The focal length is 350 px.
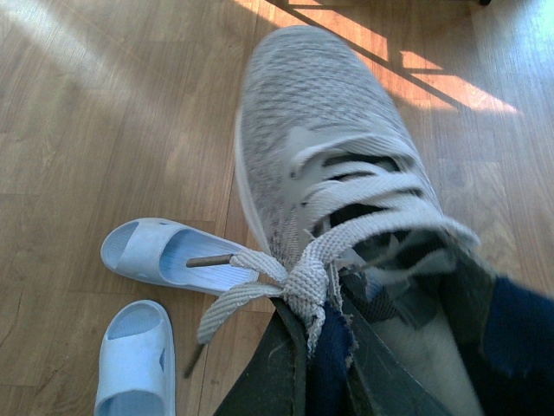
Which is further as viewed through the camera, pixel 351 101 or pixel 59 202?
pixel 59 202

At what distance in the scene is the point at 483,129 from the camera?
59.7 centimetres

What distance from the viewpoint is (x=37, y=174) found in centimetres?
62.3

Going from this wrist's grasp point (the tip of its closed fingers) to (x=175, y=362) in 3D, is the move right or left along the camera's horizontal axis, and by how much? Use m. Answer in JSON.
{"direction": "left", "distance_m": 0.151}

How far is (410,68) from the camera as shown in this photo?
64.2cm

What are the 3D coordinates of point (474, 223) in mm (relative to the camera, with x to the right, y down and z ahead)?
(310, 17, 537)

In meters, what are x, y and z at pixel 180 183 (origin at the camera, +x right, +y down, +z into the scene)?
(-0.164, -0.049, 0.590)

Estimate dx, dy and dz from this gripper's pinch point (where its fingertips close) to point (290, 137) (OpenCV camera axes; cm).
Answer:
(-0.3, -5.1, 3.6)

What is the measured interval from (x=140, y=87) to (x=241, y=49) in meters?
0.214

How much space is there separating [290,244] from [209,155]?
0.512 meters

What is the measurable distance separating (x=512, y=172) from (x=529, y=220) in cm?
8.5

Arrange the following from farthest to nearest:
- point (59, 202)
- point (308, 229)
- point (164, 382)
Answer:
point (59, 202) > point (164, 382) > point (308, 229)

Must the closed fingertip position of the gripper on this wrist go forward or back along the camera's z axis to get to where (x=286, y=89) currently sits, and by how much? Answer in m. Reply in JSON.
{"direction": "forward", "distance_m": 0.049}

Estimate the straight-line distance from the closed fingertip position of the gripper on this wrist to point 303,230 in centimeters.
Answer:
2.1

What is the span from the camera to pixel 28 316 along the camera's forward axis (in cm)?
52.6

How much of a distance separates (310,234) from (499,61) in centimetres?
73.0

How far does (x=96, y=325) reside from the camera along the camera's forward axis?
0.510m

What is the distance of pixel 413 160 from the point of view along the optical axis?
12.9 centimetres

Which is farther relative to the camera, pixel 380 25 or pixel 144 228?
pixel 380 25

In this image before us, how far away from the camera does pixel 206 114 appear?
25.18 inches

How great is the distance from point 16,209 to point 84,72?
0.311 meters

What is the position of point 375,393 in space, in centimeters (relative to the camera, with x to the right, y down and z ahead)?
(1.7, 3.1, 5.8)

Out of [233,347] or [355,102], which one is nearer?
[355,102]

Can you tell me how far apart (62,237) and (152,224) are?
0.188 meters

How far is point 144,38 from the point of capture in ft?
2.385

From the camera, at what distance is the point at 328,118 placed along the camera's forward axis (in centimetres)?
13.8

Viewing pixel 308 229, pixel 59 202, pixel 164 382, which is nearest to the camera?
pixel 308 229
